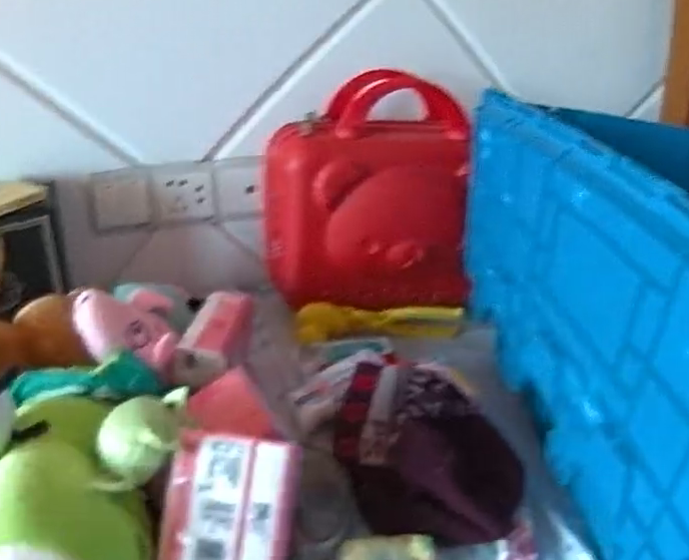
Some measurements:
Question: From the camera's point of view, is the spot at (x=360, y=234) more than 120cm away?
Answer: Nope

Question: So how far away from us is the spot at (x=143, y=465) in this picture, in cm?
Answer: Approximately 39.0cm

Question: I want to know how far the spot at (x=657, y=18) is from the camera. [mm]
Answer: Approximately 866mm

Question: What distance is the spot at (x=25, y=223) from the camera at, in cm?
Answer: Approximately 62.1cm

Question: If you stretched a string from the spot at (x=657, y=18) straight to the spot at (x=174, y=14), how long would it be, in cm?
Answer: Approximately 74.3cm

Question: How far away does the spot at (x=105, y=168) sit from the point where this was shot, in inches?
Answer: Approximately 29.2in

